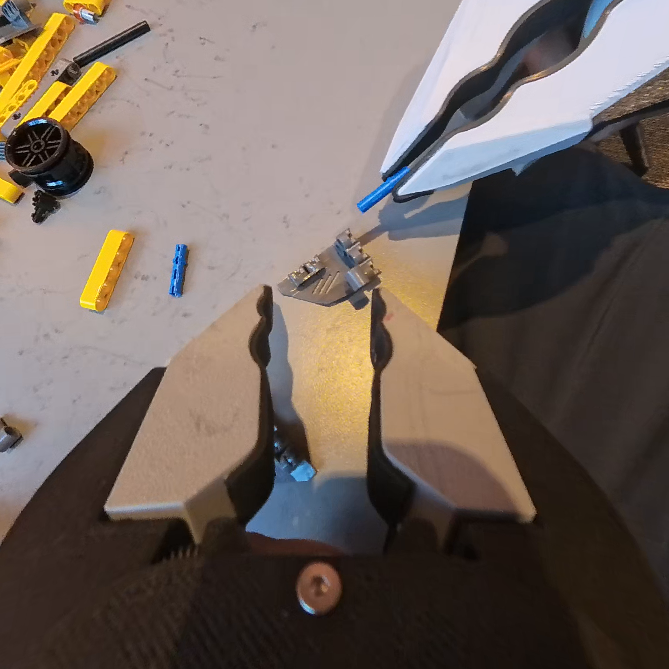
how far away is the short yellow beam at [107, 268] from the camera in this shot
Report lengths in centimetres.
It's 16.7 centimetres away.
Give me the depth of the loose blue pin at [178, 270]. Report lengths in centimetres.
I'd estimate 16.8 centimetres.
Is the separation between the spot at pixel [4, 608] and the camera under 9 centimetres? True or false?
true
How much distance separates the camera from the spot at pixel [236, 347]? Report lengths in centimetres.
Depth: 9.9 centimetres.
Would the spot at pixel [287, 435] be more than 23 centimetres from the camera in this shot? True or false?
false
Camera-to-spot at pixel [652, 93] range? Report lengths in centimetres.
About 11.5 centimetres.
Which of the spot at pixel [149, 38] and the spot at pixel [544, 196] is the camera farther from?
the spot at pixel [544, 196]
